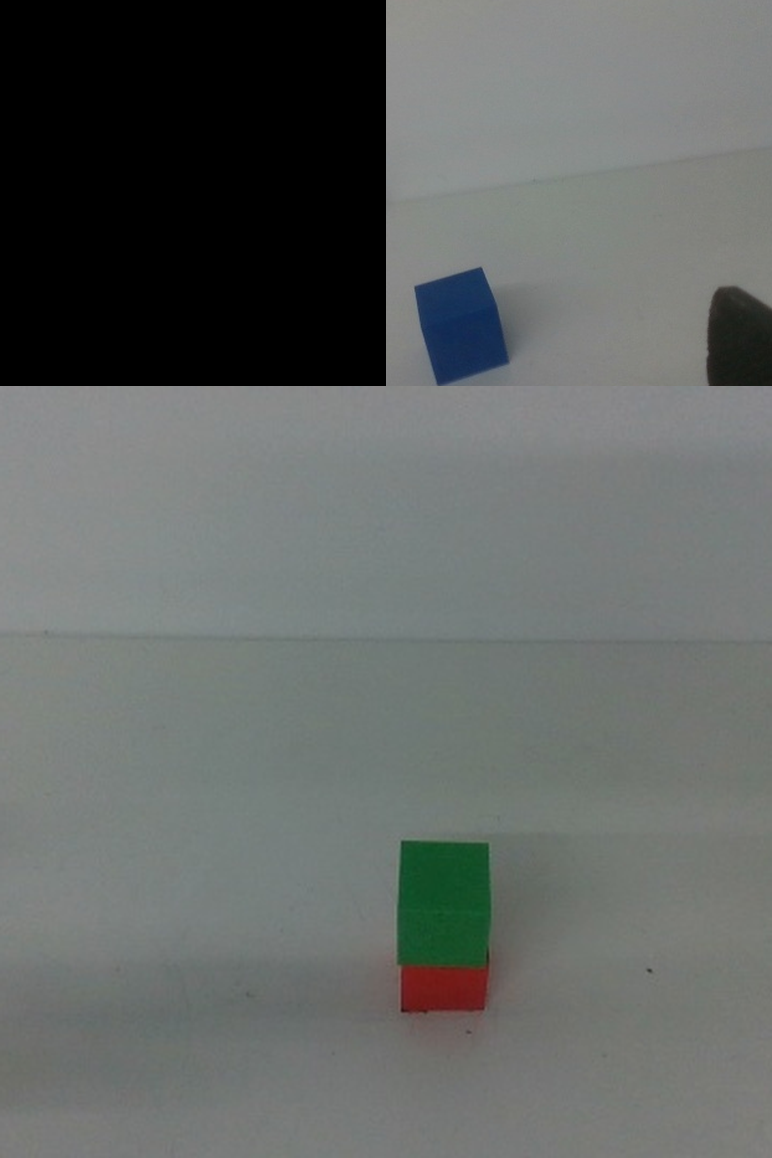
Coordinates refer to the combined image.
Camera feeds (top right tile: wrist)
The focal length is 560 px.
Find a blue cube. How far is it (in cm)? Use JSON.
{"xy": [459, 324], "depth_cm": 35.9}
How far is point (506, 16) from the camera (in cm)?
56.7
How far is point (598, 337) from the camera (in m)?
0.396
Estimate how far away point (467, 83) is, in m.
0.599
